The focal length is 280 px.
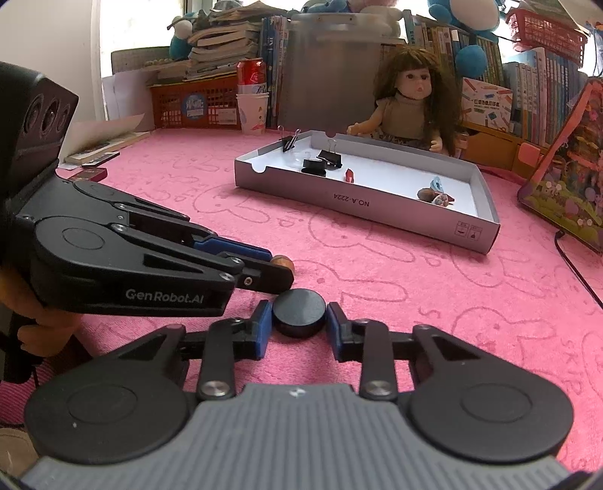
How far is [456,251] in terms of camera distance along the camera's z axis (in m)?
0.241

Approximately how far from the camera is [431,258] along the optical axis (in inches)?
9.08

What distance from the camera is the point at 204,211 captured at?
0.954ft

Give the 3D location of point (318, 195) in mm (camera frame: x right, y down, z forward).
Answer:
(21, -48, 294)

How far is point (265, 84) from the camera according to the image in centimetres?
57.6

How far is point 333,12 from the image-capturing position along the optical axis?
0.505 metres

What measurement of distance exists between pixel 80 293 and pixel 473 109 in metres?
0.653

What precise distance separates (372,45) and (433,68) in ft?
0.567

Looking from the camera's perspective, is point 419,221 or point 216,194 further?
point 216,194

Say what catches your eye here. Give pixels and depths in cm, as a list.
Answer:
- flat black disc (299, 311): 15.7 cm
- shallow grey cardboard tray (377, 207): 26.9 cm

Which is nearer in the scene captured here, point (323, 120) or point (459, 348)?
point (459, 348)

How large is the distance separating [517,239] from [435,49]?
1.584 feet

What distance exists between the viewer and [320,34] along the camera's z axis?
1.719 feet

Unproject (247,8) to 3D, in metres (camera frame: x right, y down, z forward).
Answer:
(-0.124, -0.565, 0.502)

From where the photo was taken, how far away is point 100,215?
0.382ft

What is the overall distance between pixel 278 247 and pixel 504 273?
214mm

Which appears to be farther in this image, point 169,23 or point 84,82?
point 169,23

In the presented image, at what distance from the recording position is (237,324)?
0.100m
